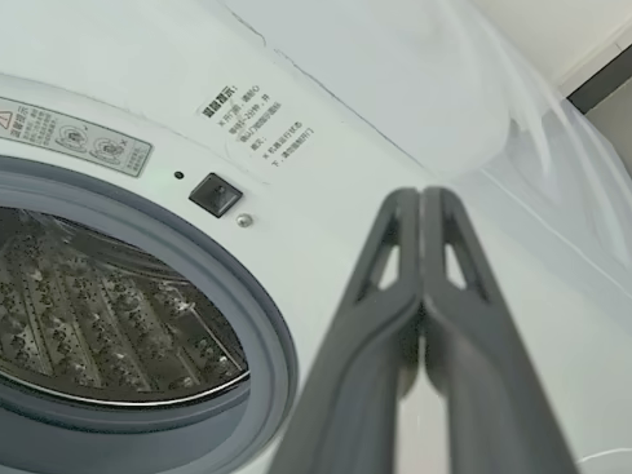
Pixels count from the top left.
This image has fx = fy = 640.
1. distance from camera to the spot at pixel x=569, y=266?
Roughly 39.4 centimeters
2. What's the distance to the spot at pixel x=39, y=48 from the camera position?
Roughly 30.1 centimeters
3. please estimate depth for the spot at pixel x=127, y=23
Roughly 28.9 centimeters
